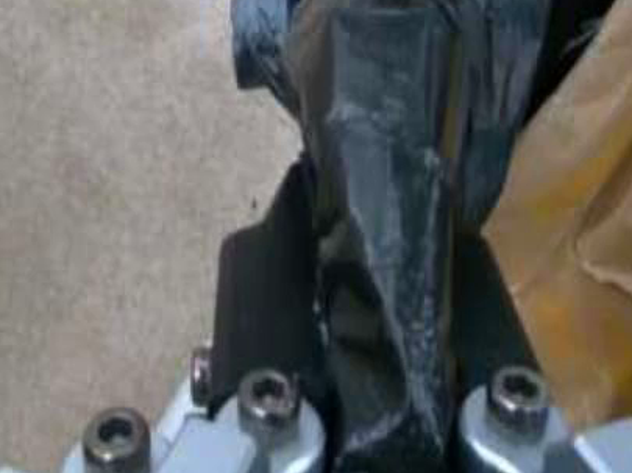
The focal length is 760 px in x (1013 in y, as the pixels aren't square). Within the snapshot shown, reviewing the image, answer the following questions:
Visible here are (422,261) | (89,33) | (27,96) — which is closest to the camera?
(422,261)

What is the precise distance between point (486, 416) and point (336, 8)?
0.046 meters

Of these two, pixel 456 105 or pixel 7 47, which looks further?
pixel 7 47

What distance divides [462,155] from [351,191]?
0.094 ft

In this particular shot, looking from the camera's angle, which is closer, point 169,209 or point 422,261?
point 422,261

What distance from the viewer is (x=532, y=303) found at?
19.0 cm

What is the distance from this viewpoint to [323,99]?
10.5cm

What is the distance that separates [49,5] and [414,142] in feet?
1.828

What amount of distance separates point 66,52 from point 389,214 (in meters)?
0.539

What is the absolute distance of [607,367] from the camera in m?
0.182

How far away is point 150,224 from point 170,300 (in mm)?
48

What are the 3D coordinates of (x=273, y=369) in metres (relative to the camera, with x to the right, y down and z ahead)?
(-0.006, 0.013, 0.100)

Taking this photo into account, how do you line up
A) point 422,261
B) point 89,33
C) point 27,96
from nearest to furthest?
point 422,261 → point 27,96 → point 89,33

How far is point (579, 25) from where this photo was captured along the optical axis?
146 mm

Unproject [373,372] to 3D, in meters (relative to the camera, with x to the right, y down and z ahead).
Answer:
(0.007, 0.012, 0.094)

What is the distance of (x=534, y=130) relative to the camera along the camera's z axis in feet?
0.513

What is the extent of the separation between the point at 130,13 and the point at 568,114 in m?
0.537

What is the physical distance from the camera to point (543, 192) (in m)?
0.169

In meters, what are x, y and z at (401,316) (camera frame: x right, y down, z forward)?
(0.010, 0.007, 0.094)

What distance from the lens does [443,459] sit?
0.090 m

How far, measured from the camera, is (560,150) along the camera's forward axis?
0.529 ft

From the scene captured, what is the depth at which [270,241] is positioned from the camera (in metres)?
0.119
